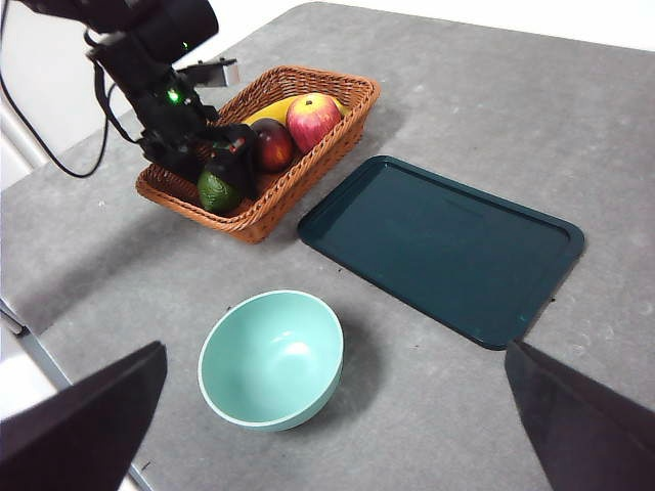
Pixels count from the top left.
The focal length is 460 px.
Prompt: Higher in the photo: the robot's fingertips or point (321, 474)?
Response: the robot's fingertips

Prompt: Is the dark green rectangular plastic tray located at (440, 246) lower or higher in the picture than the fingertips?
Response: higher

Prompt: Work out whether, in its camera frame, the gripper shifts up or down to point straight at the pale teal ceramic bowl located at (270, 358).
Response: down

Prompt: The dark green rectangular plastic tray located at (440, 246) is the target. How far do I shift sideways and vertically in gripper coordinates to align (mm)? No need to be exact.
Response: right by 108, then down by 103

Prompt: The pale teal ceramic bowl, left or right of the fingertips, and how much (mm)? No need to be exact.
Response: left by 60

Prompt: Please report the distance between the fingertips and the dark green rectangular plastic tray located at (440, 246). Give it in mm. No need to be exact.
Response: 372

